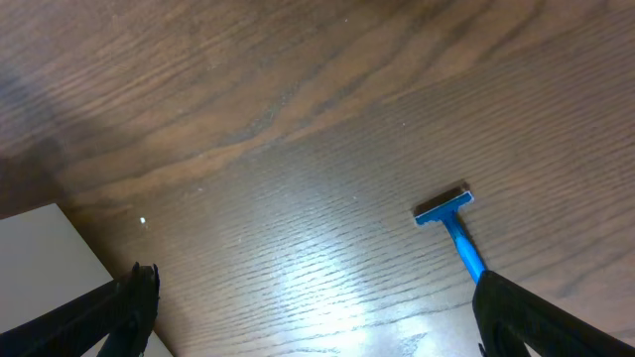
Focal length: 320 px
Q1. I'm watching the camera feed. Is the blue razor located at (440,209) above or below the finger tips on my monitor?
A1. above

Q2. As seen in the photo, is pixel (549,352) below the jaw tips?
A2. yes

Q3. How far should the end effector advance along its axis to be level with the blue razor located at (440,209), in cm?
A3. 12.6

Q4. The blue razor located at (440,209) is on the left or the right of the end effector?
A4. right

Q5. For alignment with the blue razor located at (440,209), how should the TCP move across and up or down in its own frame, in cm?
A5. right 8.8, down 4.4

